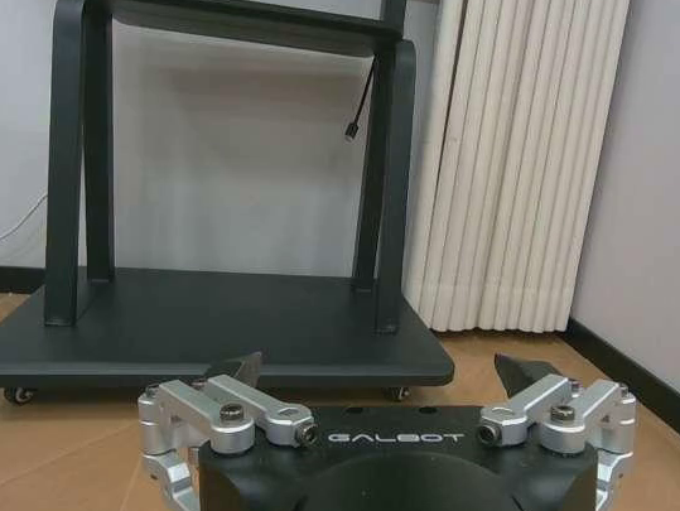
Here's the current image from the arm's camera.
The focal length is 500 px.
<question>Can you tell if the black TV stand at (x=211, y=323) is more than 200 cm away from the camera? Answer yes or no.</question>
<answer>No.</answer>
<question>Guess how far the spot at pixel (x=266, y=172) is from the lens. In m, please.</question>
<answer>The spot at pixel (x=266, y=172) sits about 1.074 m away.</answer>
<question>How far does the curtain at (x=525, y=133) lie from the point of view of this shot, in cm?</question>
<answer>The camera is 97.5 cm from the curtain at (x=525, y=133).</answer>
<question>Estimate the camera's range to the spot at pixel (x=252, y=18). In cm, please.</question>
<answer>It's roughly 73.7 cm from the lens.</answer>
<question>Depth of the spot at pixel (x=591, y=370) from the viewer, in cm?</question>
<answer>Estimated at 98.3 cm.</answer>
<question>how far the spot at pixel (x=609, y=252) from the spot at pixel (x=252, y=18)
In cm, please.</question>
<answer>82.3 cm</answer>
